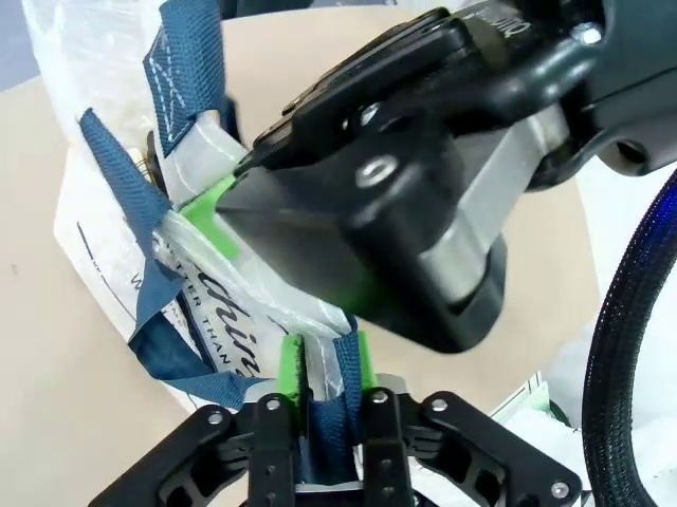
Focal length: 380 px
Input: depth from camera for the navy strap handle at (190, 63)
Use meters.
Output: 0.093 metres.
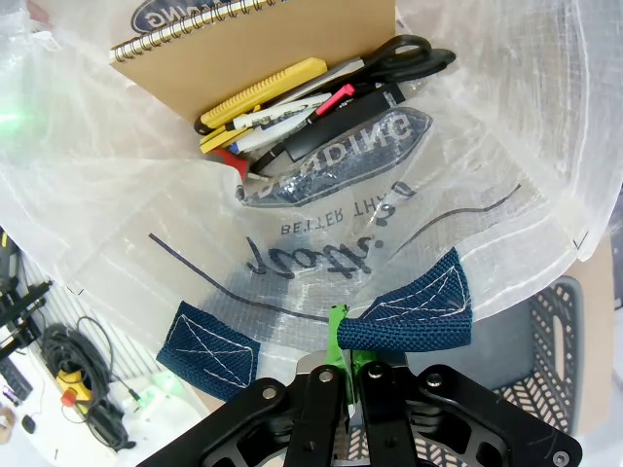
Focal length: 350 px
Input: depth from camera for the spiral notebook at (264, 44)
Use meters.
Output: 0.235 metres.
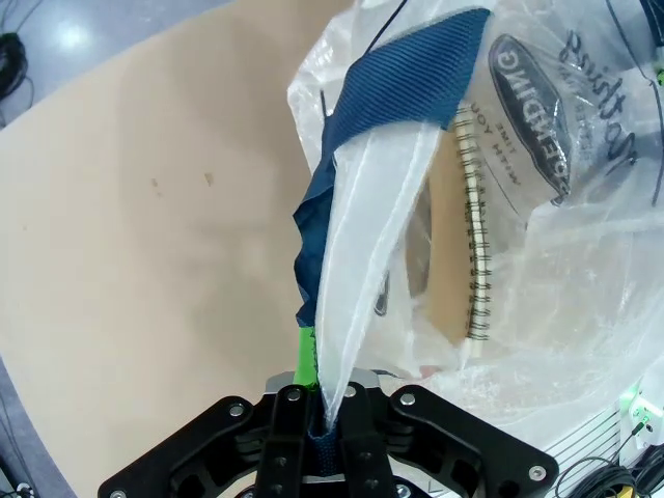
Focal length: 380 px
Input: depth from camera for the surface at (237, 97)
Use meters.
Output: 0.354 metres.
